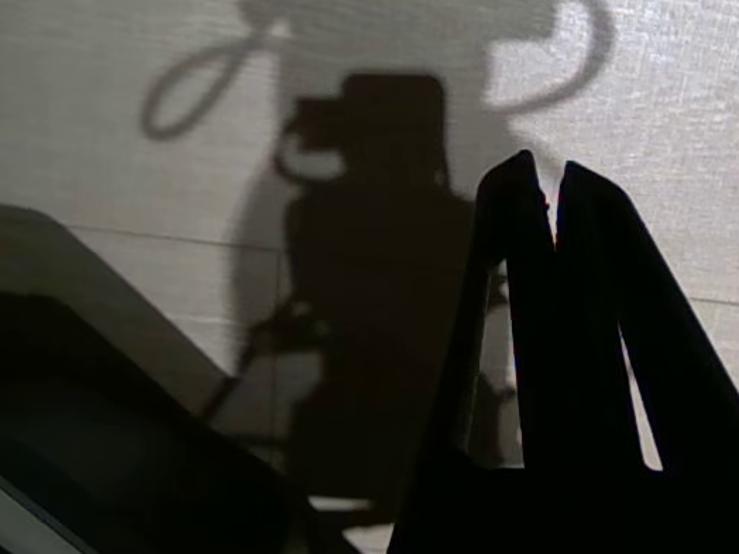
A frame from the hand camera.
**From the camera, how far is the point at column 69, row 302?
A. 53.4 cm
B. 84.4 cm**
A

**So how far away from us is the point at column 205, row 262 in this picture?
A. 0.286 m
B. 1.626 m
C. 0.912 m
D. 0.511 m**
D

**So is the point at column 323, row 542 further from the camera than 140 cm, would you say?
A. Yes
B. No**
B

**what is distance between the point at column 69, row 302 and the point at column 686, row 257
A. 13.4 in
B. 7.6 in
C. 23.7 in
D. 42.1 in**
A

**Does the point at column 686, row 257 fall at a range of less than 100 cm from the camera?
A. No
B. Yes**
B

